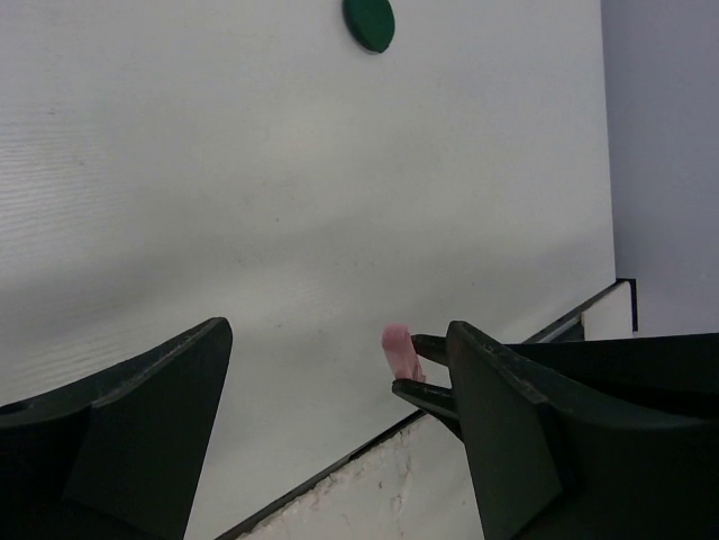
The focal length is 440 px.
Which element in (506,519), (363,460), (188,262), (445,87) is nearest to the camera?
(506,519)

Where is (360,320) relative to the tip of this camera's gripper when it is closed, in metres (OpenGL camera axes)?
(0.009, -0.017, -0.203)

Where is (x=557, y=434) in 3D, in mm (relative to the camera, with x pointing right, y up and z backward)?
(32, -25, -69)

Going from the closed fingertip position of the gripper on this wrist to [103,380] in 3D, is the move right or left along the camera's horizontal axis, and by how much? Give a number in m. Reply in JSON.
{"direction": "left", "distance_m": 0.046}

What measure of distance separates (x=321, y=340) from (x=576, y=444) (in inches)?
10.73

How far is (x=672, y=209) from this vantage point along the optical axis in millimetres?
663

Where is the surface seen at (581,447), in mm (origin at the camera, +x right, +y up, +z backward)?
(32, -24, -62)

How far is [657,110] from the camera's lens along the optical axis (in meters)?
0.648

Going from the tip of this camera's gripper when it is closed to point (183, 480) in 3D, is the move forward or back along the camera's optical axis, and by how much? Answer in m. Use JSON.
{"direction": "back", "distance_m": 0.040}

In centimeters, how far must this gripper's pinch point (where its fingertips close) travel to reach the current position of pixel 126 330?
15.3

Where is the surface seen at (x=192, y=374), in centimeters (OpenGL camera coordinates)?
(-4.2, -2.5, -11.4)

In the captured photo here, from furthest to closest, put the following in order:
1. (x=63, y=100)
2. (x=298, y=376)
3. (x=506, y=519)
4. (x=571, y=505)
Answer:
(x=298, y=376), (x=63, y=100), (x=506, y=519), (x=571, y=505)

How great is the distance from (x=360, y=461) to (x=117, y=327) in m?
0.218

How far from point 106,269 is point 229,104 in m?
0.125

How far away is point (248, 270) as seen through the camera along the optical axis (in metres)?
0.289

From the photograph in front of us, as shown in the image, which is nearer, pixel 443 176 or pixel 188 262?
pixel 188 262

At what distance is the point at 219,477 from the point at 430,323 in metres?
0.220

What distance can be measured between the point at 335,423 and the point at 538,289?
0.323 m

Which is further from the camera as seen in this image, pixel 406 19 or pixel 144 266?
pixel 406 19

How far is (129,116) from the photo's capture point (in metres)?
0.238

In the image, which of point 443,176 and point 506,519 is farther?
point 443,176

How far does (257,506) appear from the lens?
0.300m

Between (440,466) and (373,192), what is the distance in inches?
10.68

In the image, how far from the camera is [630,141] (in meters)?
0.682

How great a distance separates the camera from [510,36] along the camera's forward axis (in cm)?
47.5

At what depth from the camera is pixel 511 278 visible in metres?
0.495

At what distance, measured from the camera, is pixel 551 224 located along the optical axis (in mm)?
548
